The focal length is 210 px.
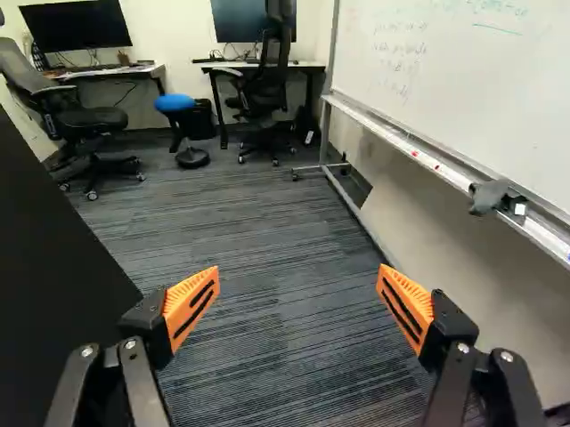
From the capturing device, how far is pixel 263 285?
113.2 centimetres

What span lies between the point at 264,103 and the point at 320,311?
1.764 meters

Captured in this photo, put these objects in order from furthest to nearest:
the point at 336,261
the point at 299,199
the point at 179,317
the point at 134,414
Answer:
the point at 299,199, the point at 336,261, the point at 179,317, the point at 134,414

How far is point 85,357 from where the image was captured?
9.6 centimetres

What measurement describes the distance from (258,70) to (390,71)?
3.841 feet

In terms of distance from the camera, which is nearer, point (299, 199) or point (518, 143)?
point (518, 143)

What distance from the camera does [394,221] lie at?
3.974 ft

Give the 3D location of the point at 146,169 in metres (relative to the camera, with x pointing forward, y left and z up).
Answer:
(2.080, 1.442, 0.527)

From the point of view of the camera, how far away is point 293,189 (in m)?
1.833

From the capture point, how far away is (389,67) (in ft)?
3.013

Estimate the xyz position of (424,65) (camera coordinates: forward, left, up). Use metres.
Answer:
(0.747, -0.473, 0.566)

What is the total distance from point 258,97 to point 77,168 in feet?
6.287

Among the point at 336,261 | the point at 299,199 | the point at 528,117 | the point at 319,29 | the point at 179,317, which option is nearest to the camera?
the point at 179,317

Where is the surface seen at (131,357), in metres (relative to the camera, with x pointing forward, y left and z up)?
(0.097, 0.075, -0.063)

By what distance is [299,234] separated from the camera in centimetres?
142.8

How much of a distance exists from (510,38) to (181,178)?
7.078ft

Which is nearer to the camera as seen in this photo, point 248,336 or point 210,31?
point 248,336

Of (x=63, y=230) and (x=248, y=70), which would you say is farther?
(x=248, y=70)

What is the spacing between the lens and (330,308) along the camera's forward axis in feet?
3.412

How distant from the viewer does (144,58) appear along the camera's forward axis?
221.3cm

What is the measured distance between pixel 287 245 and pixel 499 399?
1272 millimetres

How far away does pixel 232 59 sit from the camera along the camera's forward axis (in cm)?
234.4

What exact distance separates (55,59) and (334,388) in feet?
11.996
